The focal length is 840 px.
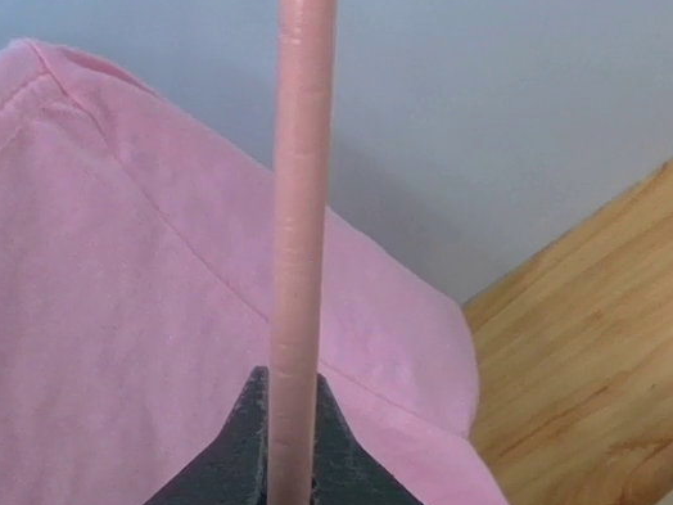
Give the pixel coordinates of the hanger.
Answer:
(298, 167)

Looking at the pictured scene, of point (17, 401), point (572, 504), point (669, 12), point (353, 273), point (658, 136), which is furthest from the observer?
point (658, 136)

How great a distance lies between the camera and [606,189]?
20.35 inches

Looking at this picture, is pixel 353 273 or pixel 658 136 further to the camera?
pixel 658 136

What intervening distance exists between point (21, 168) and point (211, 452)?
0.345 ft

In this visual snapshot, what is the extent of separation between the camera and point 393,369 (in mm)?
279

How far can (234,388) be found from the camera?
235mm

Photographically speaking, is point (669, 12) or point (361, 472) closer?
point (361, 472)

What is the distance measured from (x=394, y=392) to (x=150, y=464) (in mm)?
94

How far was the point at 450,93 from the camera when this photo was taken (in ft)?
1.285

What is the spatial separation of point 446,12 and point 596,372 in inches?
9.29

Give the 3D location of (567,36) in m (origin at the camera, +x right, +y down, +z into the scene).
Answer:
(0.108, -0.101, 0.402)

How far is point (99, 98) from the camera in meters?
0.204

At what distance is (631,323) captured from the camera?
0.489m

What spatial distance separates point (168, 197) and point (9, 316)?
0.184 feet

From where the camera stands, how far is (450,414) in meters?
0.292

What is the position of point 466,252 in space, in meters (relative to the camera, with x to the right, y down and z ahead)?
(0.076, 0.001, 0.496)

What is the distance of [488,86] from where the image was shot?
400mm
